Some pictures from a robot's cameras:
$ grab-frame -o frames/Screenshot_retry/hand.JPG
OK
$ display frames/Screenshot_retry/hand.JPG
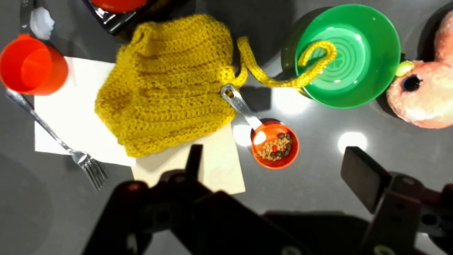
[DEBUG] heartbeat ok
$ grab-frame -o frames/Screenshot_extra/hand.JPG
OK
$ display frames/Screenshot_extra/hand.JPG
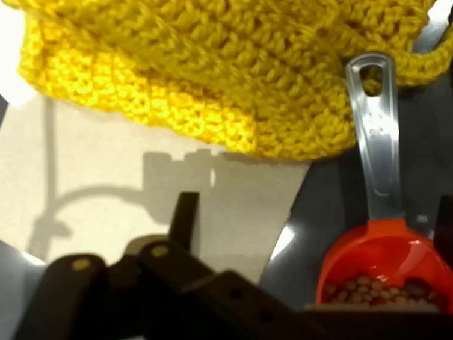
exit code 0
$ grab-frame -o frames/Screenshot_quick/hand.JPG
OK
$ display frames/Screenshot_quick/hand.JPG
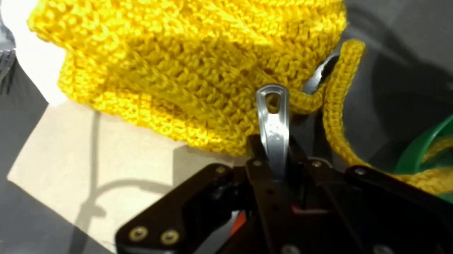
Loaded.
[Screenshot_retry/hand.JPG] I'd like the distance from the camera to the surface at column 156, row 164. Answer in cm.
39.0 centimeters.
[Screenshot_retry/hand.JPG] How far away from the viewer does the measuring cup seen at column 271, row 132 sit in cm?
It's 37.2 centimeters away.
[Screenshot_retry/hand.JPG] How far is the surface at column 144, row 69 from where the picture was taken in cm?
Around 29.2 centimeters.
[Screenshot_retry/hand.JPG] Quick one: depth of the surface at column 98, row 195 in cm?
About 40.3 centimeters.
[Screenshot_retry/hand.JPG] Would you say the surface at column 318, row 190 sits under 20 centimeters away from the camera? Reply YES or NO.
NO.
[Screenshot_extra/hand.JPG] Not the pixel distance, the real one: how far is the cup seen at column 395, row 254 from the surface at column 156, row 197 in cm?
Looks like 11.9 centimeters.
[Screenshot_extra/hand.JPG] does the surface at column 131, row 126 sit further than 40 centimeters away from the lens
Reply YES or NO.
NO.
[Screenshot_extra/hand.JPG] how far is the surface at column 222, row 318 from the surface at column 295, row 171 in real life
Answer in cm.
Looks like 13.5 centimeters.
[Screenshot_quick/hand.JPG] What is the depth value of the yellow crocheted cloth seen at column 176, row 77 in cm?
The yellow crocheted cloth seen at column 176, row 77 sits about 15.7 centimeters away.
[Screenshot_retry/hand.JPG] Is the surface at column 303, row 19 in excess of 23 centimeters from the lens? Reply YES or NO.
YES.
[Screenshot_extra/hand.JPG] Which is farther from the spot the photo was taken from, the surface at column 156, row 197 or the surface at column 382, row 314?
My answer is the surface at column 156, row 197.
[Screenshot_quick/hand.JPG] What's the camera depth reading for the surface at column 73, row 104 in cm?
The depth is 21.6 centimeters.
